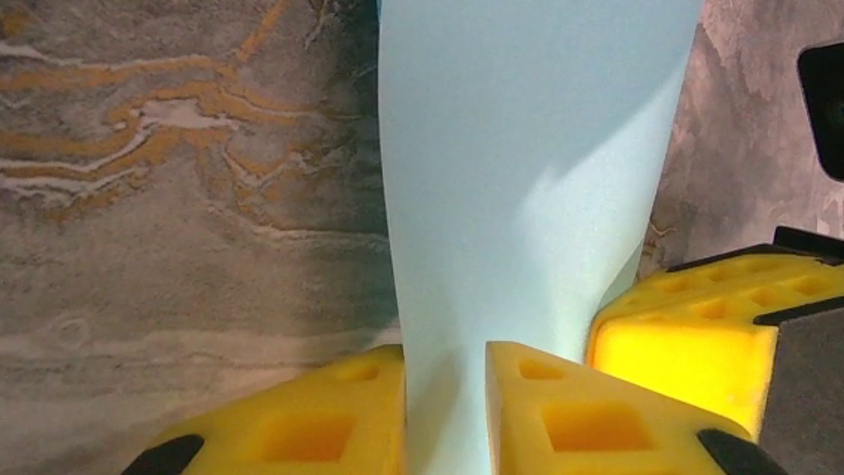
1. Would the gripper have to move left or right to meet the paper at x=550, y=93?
Right
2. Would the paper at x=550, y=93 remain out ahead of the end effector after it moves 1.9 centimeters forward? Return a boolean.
True
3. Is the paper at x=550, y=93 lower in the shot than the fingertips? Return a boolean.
False
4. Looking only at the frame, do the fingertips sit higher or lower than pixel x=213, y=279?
Lower
